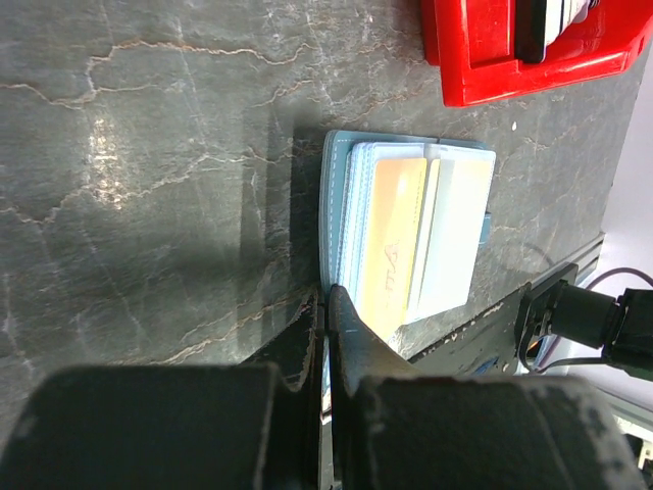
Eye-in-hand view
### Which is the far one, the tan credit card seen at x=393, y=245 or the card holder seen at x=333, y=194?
tan credit card

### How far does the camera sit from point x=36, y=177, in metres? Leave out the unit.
0.092

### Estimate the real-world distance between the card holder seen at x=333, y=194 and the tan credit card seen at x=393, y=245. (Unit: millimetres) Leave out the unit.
45

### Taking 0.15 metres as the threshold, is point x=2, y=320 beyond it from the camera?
no

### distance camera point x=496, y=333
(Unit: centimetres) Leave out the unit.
38.0

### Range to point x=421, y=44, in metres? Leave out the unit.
0.183

